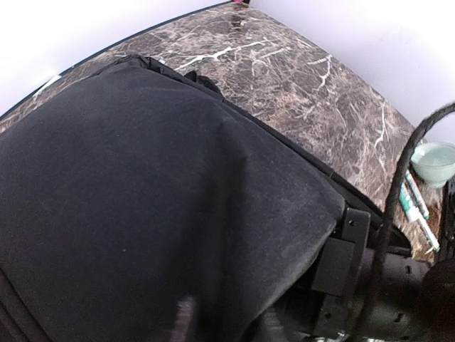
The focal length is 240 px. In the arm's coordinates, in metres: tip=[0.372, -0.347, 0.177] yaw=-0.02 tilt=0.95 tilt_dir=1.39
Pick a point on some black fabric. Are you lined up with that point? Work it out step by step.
Black fabric: at (147, 195)
Spot straight below the gripper: (192, 299)
Offset right in the image: about -0.041 m
Offset up in the image: about 0.063 m
Image right, in the arm's axes = (cos(yaw), sin(yaw)) = (cos(-0.02), sin(-0.02)) = (1.000, -0.020)
Image up, in the arm's axes = (-sin(yaw), cos(yaw)) = (0.020, 1.000)
Move = offset right * image right + offset up * image up = -0.041 * (1.000, -0.020) + 0.063 * (0.020, 1.000) = (-0.040, 0.064) m
New position = tip + move = (0.372, -0.347) + (-0.040, 0.064) = (0.332, -0.283) m
Distance to move = sqrt((-0.040)^2 + 0.064^2) = 0.075 m
Lined up (within 0.02 m)? 0.075 >= 0.02, so no
